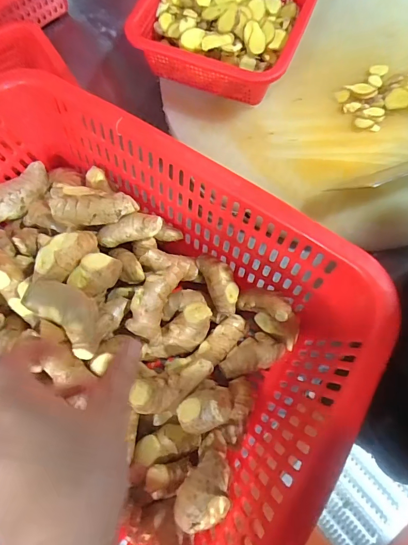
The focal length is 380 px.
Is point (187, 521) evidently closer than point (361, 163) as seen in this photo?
Yes

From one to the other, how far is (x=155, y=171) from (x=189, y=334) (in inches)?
6.23

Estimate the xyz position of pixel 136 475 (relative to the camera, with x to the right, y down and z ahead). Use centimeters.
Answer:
(-5.8, 17.3, 33.2)

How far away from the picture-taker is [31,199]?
39.8 centimetres

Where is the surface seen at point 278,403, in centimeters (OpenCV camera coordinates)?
(6.8, 11.8, 34.6)

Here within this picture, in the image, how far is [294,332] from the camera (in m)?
0.387

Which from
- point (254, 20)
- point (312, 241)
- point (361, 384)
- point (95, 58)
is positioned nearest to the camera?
point (361, 384)

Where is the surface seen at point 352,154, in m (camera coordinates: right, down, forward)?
(0.168, -0.134, 0.418)

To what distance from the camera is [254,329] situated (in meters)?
0.402

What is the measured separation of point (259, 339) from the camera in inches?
15.08

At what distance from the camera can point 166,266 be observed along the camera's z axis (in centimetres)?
37.6

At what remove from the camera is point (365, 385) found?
0.848 ft

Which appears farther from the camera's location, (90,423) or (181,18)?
(181,18)

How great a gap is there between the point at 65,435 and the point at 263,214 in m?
0.210

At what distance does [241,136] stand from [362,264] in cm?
21.7

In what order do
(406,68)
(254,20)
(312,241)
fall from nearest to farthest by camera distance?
(312,241) → (254,20) → (406,68)

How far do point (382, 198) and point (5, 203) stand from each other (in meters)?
0.392

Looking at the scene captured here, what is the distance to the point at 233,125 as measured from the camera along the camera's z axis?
16.76 inches

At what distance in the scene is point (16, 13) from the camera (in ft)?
1.764

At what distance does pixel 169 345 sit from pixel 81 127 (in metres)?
0.233

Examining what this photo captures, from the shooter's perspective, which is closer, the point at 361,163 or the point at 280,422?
the point at 280,422

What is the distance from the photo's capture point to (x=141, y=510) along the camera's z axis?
1.096 ft

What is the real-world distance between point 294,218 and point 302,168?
0.139 metres
